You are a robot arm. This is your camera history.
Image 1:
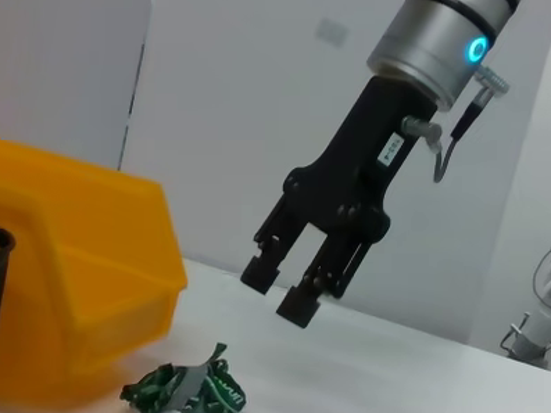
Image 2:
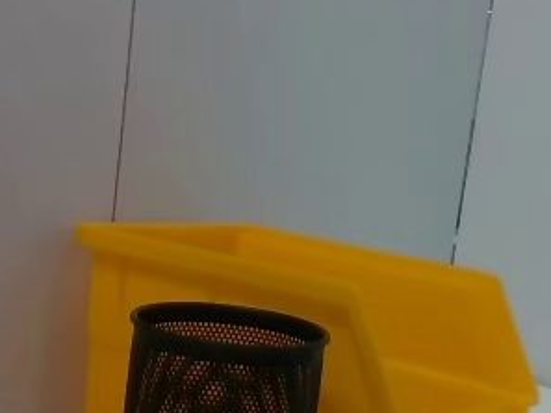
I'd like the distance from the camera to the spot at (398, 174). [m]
I'd estimate 0.881 meters.
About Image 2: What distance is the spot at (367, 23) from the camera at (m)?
Roughly 0.817 meters.
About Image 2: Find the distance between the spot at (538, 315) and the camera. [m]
The camera is 0.924 meters from the spot at (538, 315).
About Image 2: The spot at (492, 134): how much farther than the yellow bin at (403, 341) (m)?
Around 0.321 meters, I think.
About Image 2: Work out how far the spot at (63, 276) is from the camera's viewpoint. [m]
About 0.626 meters.
